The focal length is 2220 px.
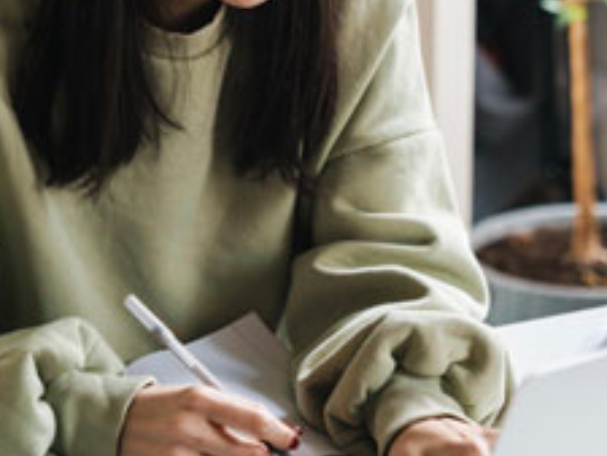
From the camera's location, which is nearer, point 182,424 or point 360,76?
point 182,424

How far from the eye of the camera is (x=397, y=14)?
172 cm

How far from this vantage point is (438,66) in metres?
2.84

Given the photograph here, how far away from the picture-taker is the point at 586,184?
3166 millimetres

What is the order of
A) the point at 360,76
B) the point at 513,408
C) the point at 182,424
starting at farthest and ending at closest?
the point at 360,76, the point at 182,424, the point at 513,408

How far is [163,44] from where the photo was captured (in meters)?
1.61

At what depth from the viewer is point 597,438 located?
1.16 meters

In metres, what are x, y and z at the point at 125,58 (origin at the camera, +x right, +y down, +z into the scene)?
(-0.13, -0.12, 1.57)

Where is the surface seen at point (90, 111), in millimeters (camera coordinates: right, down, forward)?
(-149, -81, 1564)

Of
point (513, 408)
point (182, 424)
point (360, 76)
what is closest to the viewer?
point (513, 408)

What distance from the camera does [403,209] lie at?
1670 mm

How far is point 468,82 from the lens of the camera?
2881mm

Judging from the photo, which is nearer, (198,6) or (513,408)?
(513,408)

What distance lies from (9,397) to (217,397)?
0.13 metres

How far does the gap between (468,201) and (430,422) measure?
1512 mm

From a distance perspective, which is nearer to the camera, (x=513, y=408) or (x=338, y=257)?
(x=513, y=408)

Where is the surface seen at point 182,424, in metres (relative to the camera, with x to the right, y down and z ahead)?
(-0.08, 0.12, 1.42)

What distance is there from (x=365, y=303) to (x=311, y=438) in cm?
15

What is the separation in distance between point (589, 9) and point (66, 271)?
2.30 m

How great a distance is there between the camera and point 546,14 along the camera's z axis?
3.54 metres

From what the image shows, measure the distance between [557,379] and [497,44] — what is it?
2.51 metres

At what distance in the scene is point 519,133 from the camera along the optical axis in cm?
359

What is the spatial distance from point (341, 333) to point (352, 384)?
0.22 ft
